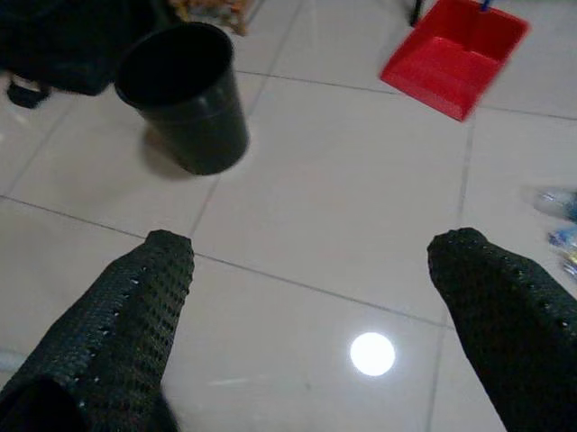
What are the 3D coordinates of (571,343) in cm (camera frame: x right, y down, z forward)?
(4.5, 2.1, 5.7)

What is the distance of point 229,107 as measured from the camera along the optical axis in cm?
80.1

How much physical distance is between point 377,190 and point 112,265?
2.640 ft

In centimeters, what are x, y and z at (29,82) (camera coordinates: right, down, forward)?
(-80.6, -40.5, 113.0)

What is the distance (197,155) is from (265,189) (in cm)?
17.7

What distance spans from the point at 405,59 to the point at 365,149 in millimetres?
320

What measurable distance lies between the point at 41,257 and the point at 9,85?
0.645 m

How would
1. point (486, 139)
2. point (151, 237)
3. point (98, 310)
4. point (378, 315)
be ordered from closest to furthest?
1. point (98, 310)
2. point (151, 237)
3. point (378, 315)
4. point (486, 139)

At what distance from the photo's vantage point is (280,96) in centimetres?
101.5

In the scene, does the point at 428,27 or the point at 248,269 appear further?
the point at 428,27

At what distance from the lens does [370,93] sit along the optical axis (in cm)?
97.6

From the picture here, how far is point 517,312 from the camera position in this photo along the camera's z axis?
0.067m

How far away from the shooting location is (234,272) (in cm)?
79.6

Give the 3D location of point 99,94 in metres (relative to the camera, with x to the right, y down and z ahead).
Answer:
(-0.578, -0.363, 1.113)

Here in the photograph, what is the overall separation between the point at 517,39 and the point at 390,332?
766mm

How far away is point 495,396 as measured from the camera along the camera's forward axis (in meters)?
0.075

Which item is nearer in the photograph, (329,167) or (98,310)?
(98,310)

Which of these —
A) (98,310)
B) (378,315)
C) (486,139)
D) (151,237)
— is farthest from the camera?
(486,139)

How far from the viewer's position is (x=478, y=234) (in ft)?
0.301

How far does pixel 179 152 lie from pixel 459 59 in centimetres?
79.3

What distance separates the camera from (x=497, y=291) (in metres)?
0.073

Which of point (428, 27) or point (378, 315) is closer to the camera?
point (378, 315)

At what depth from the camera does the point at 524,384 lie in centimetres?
6.6
